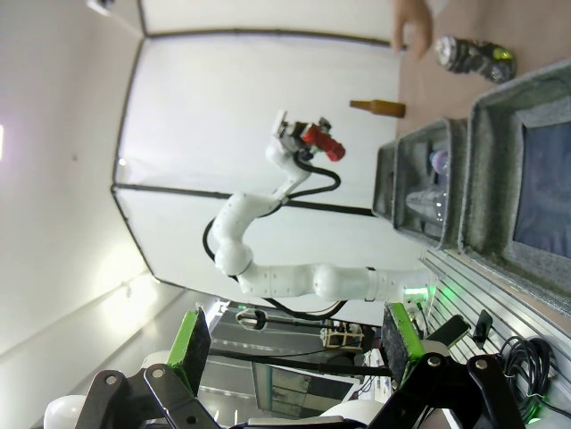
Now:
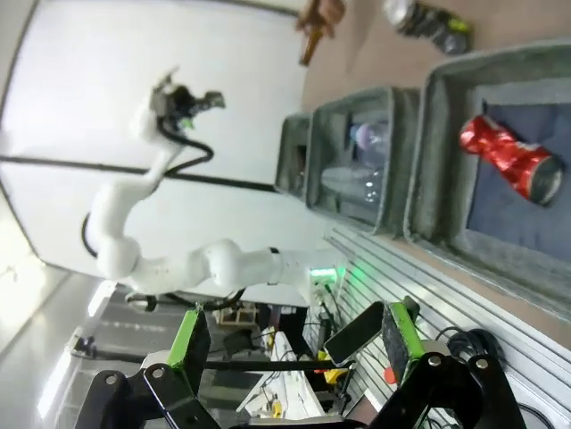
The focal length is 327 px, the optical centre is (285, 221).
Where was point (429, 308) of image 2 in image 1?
[500, 321]
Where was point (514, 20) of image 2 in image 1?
[542, 44]
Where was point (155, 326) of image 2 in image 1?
[263, 346]
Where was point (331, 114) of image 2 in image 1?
[413, 144]
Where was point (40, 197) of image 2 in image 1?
[158, 219]
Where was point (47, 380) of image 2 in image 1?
hidden
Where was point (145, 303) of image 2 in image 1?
[255, 321]
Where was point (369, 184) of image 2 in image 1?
[439, 205]
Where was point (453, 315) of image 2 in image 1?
[518, 327]
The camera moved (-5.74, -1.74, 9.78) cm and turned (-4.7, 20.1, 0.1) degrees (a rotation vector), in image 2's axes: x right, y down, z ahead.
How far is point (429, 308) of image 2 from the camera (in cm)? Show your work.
In image 1: (500, 321)
Lens distortion: too large to triangulate
Depth: about 59.0 cm
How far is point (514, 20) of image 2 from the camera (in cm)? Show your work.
In image 1: (542, 44)
Lens distortion: too large to triangulate
Depth: about 28.1 cm
